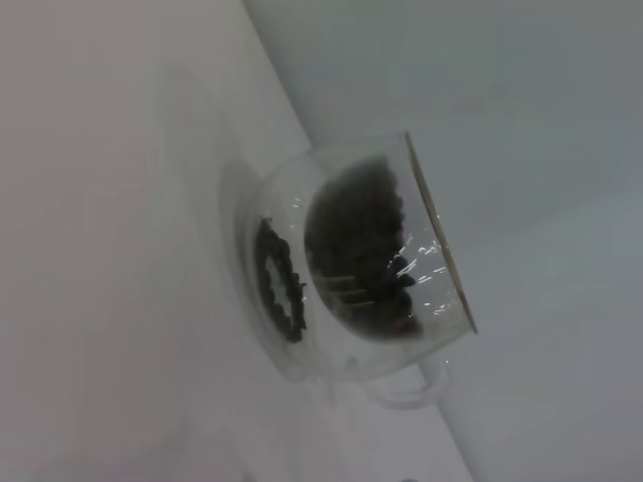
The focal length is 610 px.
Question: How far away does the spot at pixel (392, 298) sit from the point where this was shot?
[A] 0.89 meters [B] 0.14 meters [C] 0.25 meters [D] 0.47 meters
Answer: [C] 0.25 meters

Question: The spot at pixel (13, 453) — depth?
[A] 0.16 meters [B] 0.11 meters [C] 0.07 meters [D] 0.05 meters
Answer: [B] 0.11 meters

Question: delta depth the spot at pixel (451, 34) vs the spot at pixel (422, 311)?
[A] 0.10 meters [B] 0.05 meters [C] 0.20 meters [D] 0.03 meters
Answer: [C] 0.20 meters

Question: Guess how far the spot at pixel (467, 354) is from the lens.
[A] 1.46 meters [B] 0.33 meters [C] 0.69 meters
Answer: [C] 0.69 meters

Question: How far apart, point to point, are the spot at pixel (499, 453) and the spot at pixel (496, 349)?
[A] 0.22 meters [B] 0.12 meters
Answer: [A] 0.22 meters

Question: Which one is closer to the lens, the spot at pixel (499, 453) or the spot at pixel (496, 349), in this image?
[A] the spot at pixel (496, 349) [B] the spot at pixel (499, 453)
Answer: [A] the spot at pixel (496, 349)

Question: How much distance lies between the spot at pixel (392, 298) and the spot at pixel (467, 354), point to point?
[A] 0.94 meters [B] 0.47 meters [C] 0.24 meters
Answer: [B] 0.47 meters

